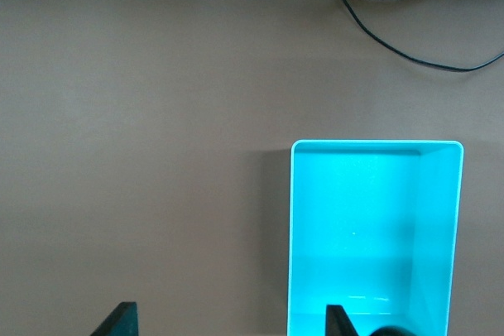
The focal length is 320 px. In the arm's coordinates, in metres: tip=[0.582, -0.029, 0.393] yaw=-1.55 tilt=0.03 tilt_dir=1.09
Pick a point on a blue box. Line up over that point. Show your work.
Blue box: at (352, 233)
Going straight down, the gripper lands at: (252, 205)
Error right in the picture ≈ 0.174 m
Error up in the picture ≈ -0.052 m
Picture right, in the arm's axes = (cos(yaw), sin(yaw)) = (cos(-1.55), sin(-1.55)) = (0.021, -1.000)
Picture up, in the arm's axes = (-sin(yaw), cos(yaw)) = (1.000, 0.021)
Move = error right * picture right + error up * picture up = 0.174 * (0.021, -1.000) + (-0.052) * (1.000, 0.021) = (-0.048, -0.175) m
Goal = tip + move = (0.582, -0.029) + (-0.048, -0.175) = (0.534, -0.204) m
Distance to move = sqrt((-0.048)^2 + (-0.175)^2) = 0.181 m
Lined up already (within 0.02 m)? 0.181 >= 0.02, so no
